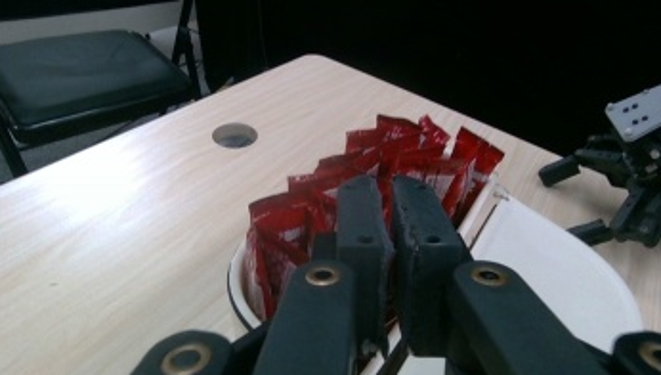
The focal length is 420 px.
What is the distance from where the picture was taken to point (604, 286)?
0.681 feet

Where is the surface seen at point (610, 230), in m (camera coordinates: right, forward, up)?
(0.250, 0.361, -0.038)

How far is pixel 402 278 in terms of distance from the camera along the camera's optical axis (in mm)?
84

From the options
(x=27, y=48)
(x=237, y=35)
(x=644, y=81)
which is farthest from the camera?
(x=237, y=35)

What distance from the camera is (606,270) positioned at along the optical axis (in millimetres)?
214

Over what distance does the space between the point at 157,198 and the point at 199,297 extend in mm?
119

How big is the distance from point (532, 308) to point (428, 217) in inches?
1.20

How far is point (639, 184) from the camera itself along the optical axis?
0.36 meters

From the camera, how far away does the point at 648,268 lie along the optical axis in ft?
1.26

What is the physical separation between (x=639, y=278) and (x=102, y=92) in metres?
1.02

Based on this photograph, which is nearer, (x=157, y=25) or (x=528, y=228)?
(x=528, y=228)

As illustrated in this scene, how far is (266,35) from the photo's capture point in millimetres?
1545

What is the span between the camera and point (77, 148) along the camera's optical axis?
144.9 cm

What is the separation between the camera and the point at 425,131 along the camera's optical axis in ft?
0.74

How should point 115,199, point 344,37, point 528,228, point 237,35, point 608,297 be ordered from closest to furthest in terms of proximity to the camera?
1. point 608,297
2. point 528,228
3. point 115,199
4. point 344,37
5. point 237,35

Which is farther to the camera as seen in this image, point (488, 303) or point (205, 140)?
point (205, 140)

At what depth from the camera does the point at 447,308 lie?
7.7 cm

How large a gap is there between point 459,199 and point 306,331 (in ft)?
0.56

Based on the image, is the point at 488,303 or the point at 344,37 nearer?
the point at 488,303

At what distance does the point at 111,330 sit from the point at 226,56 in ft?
5.14

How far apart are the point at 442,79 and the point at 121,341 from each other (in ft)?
3.48

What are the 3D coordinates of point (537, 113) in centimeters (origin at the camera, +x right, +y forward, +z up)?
(51.8, 101.5, 18.4)

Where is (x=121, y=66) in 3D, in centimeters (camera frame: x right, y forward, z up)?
(-51.7, 103.4, 30.1)
